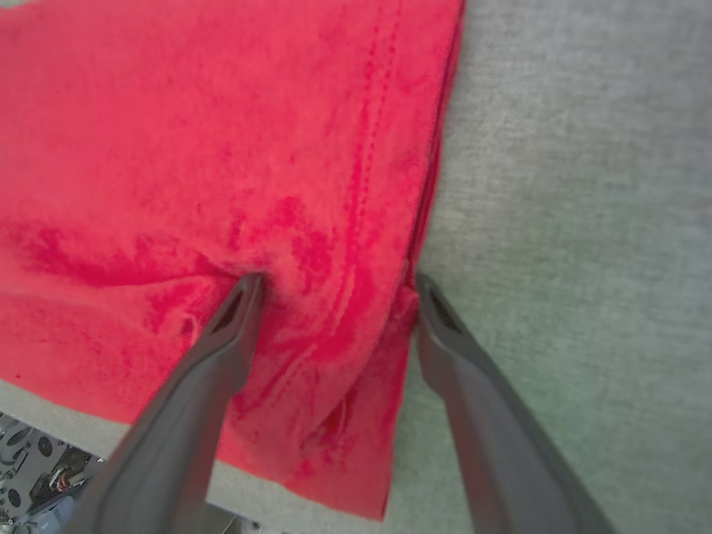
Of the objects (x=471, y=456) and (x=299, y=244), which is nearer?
(x=471, y=456)

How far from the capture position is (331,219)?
0.326 feet

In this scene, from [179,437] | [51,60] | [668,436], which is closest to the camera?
[179,437]

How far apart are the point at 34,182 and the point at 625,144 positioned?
184 millimetres

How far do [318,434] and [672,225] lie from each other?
10.9 centimetres

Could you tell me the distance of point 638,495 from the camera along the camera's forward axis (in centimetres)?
9.4

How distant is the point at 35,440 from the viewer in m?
0.391

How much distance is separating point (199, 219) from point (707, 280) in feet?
0.429

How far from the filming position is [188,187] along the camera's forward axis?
0.358ft

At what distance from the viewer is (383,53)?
3.49 inches

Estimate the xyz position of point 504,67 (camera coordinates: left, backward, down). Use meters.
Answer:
(-0.035, -0.086, -0.047)

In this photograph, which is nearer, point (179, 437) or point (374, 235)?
point (179, 437)

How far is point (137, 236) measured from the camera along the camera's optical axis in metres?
0.116

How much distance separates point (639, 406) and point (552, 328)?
28mm

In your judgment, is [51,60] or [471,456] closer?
[471,456]

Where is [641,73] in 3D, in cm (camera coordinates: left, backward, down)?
(-6.3, -8.1, -4.3)

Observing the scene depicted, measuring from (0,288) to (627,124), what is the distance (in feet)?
0.721

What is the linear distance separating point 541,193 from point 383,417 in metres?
0.076

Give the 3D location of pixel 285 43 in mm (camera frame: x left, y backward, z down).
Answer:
(19, -94, -60)

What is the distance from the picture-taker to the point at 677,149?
0.266 ft

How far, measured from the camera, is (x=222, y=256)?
0.108m

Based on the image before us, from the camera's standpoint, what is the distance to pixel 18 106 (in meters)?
0.119

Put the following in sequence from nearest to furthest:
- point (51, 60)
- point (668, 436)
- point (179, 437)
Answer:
point (179, 437) → point (668, 436) → point (51, 60)
